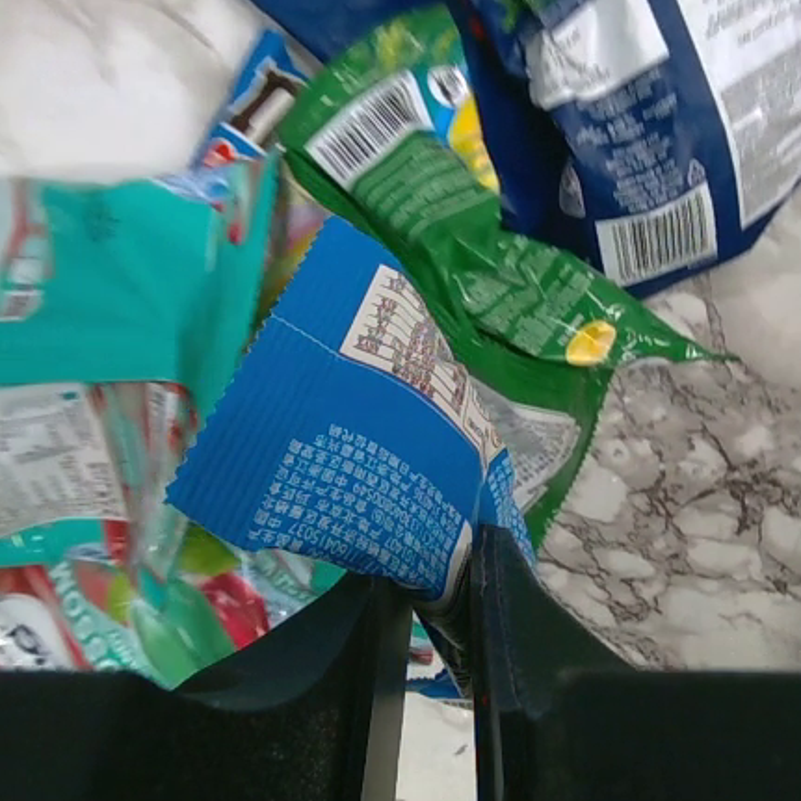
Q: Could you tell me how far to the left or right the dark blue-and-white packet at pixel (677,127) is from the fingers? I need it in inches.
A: Right by 2.8 inches
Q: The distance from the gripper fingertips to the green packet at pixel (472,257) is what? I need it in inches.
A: 3.3 inches
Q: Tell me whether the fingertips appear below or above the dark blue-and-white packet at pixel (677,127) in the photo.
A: Below
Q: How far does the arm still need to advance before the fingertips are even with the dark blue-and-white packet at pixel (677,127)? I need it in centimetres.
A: 13.9 centimetres
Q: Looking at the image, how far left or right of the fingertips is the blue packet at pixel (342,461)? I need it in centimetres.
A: Left by 1.3 centimetres
